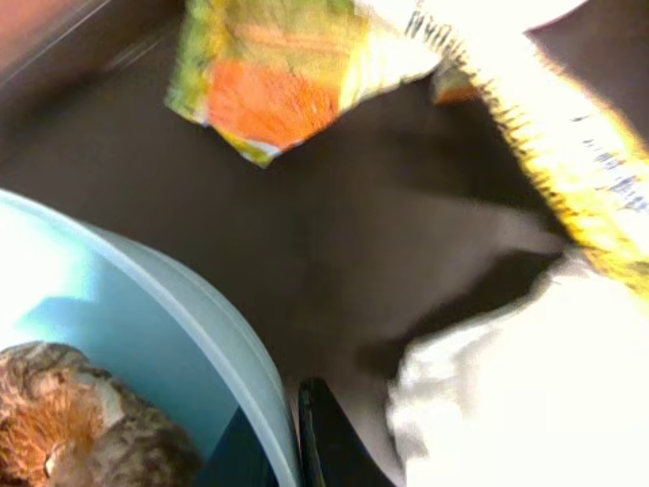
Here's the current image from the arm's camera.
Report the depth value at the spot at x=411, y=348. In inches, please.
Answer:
4.9
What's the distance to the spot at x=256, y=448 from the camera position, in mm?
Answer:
63
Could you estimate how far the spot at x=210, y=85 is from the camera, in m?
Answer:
0.112
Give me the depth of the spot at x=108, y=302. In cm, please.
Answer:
11.7
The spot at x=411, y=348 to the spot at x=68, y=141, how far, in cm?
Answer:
12.6
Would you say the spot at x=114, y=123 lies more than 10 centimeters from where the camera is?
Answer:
Yes.
